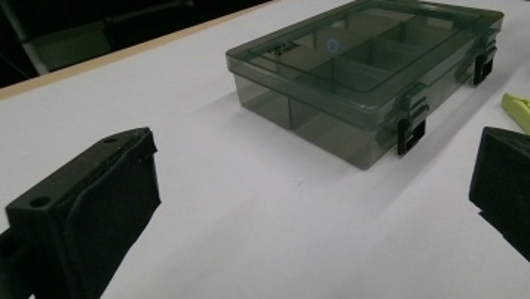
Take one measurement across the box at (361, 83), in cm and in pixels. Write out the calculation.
Real span: about 19.3 cm
Opposite edges: (269, 119), (498, 31)
Apparent span = sqrt((498 - 269)^2 + (119 - 31)^2) = 245 px
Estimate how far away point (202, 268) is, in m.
0.15
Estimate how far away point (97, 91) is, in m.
0.31
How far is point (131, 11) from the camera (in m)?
1.49
